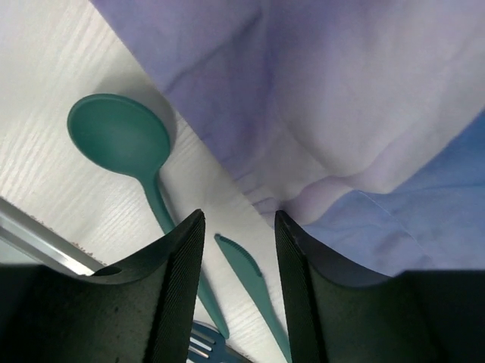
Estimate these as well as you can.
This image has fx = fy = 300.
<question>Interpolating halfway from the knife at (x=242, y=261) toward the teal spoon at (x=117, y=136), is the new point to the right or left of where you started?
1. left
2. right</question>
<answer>1. left</answer>
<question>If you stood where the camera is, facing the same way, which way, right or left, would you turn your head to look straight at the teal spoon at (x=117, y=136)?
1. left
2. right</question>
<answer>1. left</answer>
